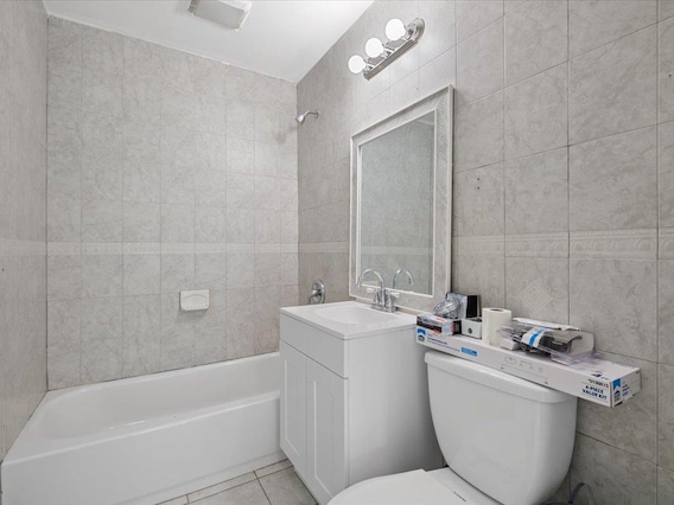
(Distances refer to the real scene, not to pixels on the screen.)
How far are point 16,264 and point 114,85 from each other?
4.24 feet

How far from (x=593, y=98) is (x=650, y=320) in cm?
62

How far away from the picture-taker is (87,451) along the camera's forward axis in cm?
150

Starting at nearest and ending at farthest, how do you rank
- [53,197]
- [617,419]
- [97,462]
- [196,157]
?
[617,419]
[97,462]
[53,197]
[196,157]

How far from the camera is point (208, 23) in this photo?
81.7 inches

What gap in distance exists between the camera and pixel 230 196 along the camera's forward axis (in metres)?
2.52

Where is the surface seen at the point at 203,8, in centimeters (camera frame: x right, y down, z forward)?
(-73, -135, 192)

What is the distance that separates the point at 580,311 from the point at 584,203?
315mm

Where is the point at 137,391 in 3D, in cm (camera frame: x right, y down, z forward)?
(-124, 87, 218)

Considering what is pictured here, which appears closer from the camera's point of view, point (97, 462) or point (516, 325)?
point (516, 325)

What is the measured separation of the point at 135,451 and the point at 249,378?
980mm

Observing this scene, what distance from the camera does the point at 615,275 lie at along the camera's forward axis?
35.9 inches

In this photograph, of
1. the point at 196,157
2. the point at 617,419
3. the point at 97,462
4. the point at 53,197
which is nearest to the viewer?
the point at 617,419

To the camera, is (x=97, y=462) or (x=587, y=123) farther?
(x=97, y=462)

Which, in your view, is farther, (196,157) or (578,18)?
(196,157)

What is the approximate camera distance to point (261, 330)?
2.65m

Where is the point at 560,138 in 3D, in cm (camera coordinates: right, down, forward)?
(68, -35, 103)

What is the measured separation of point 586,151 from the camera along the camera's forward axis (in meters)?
0.97

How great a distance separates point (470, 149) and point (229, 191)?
176 cm

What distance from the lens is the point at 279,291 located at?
8.90 feet

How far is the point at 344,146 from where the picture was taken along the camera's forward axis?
7.00 feet

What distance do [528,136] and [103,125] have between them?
7.69 ft

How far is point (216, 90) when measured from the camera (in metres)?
2.47
